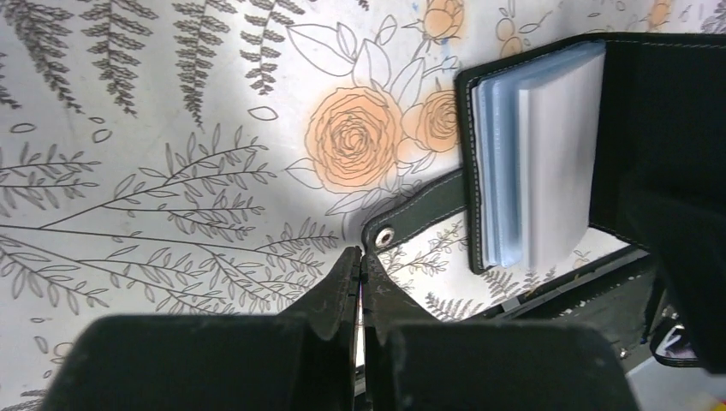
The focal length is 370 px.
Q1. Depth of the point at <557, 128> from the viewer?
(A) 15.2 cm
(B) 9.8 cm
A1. A

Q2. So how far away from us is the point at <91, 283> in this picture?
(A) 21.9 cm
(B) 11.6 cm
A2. B

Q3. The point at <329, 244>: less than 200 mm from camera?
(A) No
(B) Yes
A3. B

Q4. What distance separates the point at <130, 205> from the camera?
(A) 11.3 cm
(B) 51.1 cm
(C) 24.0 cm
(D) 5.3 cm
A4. A

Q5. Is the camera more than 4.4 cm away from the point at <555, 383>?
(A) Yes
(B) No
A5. B

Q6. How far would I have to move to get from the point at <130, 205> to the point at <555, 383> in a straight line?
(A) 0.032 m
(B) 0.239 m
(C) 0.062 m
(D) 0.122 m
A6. D

